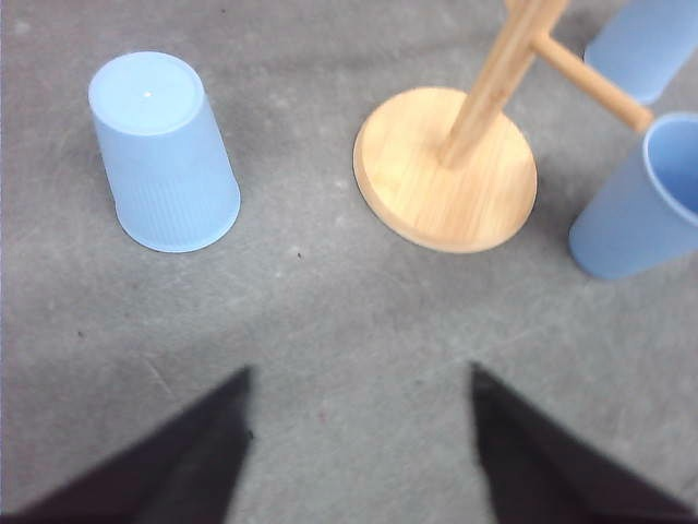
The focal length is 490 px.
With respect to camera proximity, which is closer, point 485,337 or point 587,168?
point 485,337

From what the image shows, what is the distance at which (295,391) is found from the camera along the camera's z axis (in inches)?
12.54

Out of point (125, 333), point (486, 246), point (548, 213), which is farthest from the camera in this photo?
point (548, 213)

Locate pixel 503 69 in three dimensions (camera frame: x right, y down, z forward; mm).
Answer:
(84, -115, 299)

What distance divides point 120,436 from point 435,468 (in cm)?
19.1

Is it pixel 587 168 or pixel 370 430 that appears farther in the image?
pixel 587 168

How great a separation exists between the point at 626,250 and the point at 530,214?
0.273 ft

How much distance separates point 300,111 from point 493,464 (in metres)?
0.358

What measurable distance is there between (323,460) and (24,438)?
0.172 m

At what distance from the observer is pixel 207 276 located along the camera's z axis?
0.342 m

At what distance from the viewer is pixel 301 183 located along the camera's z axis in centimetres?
38.5

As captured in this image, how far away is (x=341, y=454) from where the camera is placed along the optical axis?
307 mm

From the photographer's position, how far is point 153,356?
1.029 feet

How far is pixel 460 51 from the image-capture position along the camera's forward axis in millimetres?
472

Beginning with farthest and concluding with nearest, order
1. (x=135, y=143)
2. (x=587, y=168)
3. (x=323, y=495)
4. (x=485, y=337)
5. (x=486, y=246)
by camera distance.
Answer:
(x=587, y=168), (x=486, y=246), (x=485, y=337), (x=323, y=495), (x=135, y=143)

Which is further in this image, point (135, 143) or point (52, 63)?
point (52, 63)

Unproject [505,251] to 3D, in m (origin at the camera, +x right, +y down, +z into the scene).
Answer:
(0.111, -0.008, 0.387)

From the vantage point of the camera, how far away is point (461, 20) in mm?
490

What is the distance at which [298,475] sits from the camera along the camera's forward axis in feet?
0.979

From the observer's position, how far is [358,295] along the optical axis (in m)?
0.353

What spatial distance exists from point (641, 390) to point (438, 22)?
370mm

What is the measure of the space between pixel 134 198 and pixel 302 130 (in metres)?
0.155

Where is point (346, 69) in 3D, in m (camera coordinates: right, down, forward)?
(-0.015, -0.170, 0.440)
